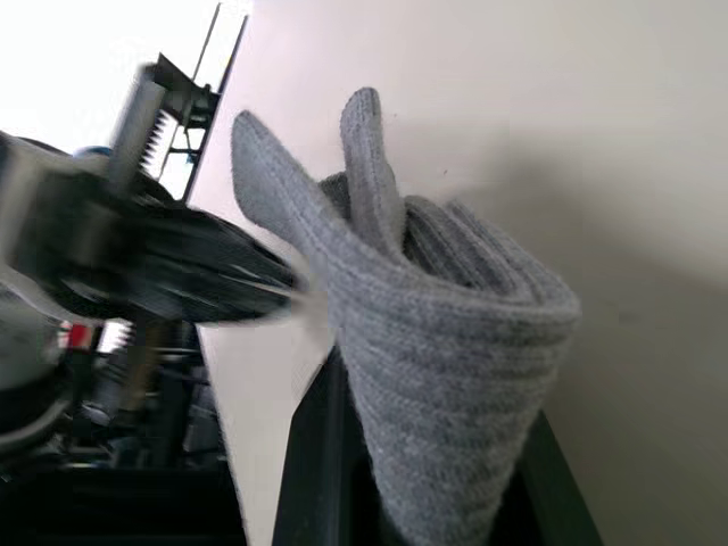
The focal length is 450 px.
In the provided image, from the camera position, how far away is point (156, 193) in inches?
5.90

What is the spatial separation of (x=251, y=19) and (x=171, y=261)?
0.528 metres

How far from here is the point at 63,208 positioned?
0.441 ft

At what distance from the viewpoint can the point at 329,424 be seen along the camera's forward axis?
0.063 m

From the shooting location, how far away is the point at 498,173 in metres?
0.124

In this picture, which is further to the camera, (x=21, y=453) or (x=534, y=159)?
(x=21, y=453)

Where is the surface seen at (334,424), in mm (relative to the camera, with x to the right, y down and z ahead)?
(-4, 21, 63)

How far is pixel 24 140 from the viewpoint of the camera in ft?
0.447

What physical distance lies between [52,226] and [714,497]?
0.562 feet

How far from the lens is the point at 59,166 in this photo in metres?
0.136

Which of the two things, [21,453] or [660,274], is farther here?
[21,453]

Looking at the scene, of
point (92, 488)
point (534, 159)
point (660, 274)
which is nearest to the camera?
point (660, 274)

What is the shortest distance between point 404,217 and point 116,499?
99.1cm

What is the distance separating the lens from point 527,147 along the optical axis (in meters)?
0.118

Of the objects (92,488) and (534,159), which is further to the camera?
(92,488)

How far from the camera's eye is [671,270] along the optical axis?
8.2 cm

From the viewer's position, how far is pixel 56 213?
0.442 ft

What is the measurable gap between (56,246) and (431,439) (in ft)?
0.442

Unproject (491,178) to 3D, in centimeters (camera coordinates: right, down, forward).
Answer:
(3.7, -2.7, 12.6)

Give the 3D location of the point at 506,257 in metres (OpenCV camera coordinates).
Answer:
(0.023, -0.003, 0.069)

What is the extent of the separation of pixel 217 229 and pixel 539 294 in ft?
0.314

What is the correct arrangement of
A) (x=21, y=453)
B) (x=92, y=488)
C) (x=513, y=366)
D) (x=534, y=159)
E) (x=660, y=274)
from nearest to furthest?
(x=513, y=366), (x=660, y=274), (x=534, y=159), (x=21, y=453), (x=92, y=488)

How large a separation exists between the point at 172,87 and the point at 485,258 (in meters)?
0.130
